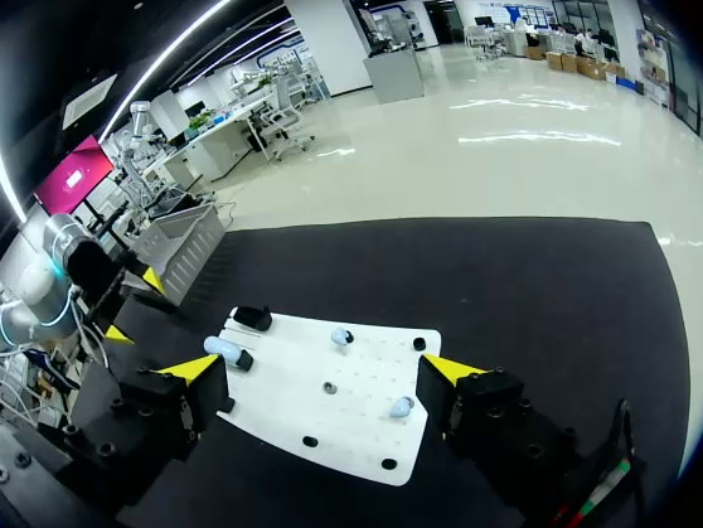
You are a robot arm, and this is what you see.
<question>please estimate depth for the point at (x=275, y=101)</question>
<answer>approximately 291.2 centimeters</answer>
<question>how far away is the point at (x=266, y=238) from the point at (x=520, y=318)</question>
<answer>approximately 43.4 centimeters</answer>
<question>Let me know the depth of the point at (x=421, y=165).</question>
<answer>approximately 190.4 centimeters</answer>
